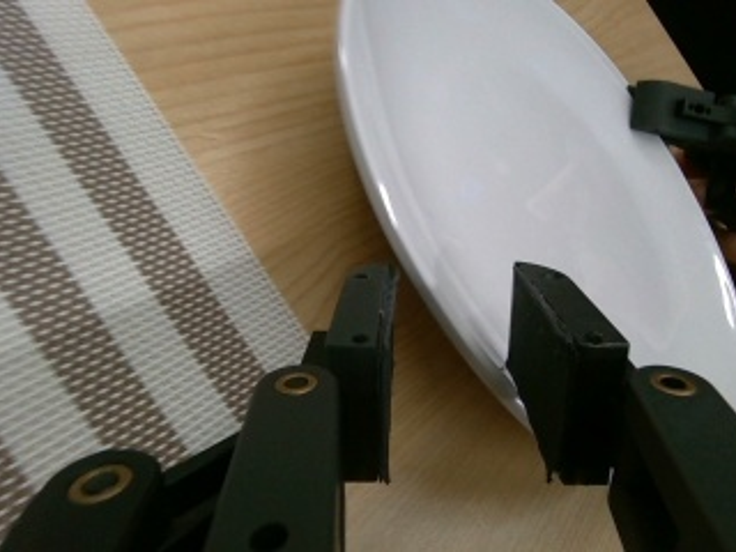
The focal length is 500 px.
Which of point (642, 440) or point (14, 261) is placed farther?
point (14, 261)

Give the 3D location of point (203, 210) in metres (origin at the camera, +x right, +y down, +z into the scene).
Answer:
(-0.040, -0.016, 0.126)

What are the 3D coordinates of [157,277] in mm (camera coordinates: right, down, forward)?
(-46, 0, 114)

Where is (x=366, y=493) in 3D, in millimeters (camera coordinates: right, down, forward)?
(0, 53, 122)

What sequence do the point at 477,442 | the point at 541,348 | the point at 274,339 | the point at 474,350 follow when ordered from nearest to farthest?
1. the point at 541,348
2. the point at 474,350
3. the point at 274,339
4. the point at 477,442

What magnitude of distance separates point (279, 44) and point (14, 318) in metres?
0.11

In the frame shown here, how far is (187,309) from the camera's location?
0.11m

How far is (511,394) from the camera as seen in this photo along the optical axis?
103mm

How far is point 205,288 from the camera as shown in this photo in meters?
0.12

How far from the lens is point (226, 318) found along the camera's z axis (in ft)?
0.39

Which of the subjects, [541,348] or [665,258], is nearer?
[541,348]

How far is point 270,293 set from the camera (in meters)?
0.13

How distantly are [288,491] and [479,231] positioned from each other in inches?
4.85

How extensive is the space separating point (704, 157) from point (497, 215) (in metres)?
0.17

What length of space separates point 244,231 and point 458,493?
0.299ft

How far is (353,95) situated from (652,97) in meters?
0.19

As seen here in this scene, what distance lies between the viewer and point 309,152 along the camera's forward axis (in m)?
0.15

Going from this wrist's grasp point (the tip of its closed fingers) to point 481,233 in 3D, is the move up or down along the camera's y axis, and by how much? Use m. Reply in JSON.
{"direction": "up", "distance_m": 0.022}

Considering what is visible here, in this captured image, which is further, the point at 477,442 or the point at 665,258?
the point at 665,258

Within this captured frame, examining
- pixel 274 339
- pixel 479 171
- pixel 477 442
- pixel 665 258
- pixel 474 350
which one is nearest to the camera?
pixel 474 350

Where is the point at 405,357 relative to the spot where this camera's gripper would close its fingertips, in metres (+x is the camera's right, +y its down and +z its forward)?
(-0.008, 0.016, 0.031)

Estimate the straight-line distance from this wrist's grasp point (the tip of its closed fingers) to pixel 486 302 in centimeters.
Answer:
2.7

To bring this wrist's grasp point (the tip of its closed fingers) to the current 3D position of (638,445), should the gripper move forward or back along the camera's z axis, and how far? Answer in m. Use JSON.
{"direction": "back", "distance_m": 0.051}

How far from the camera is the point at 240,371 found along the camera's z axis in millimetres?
115

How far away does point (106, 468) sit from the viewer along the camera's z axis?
59mm

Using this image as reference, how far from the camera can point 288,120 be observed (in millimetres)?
152
